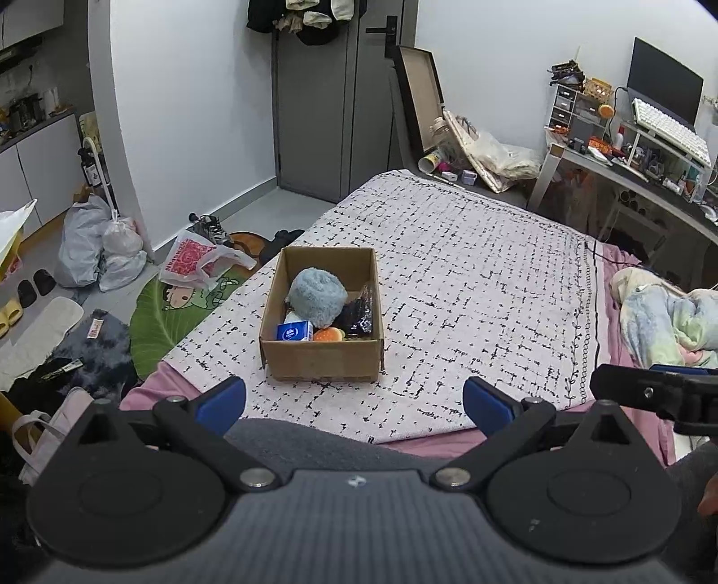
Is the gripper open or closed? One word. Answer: Open
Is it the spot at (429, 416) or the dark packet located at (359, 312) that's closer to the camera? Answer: The nearer one is the spot at (429, 416).
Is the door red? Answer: No, it's grey.
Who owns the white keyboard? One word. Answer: Unknown
